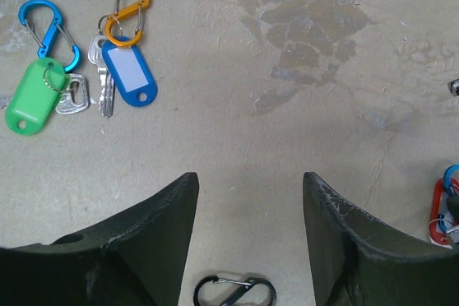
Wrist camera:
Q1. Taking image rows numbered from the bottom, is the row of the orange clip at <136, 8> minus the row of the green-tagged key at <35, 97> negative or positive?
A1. positive

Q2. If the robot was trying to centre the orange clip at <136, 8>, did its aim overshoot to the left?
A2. no

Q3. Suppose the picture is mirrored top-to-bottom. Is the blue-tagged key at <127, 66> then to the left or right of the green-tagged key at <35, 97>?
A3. right

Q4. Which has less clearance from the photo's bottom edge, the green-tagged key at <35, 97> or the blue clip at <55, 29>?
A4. the green-tagged key

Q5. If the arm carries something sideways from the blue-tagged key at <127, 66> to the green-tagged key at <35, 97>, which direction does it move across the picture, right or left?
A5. left

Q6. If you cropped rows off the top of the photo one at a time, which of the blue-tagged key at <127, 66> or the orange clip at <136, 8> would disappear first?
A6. the orange clip

